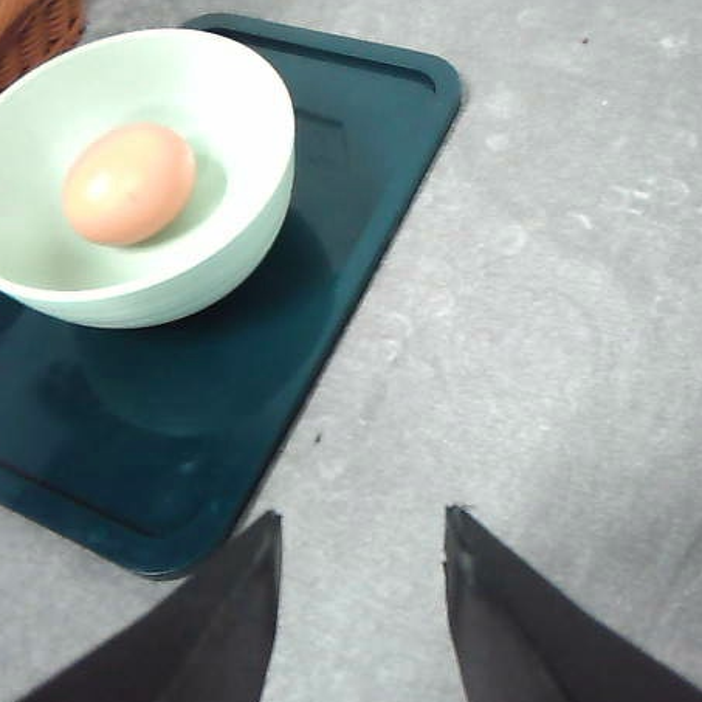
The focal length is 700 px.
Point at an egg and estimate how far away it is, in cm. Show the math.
Pixel: (127, 186)
Edge pixels: (80, 233), (178, 135)
Apparent span = √((178 − 80)² + (233 − 135)²) = 139 px
Real span ≈ 5.6 cm
Depth = focal length × real span ÷ apparent span = 700 × 5.6 ÷ 139 = 28.2 cm
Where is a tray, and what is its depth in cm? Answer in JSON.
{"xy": [132, 442], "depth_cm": 27.0}
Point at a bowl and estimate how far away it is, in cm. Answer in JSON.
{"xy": [197, 82], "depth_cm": 29.7}
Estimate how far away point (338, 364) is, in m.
0.279
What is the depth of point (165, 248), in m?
0.305
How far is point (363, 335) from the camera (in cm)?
28.3
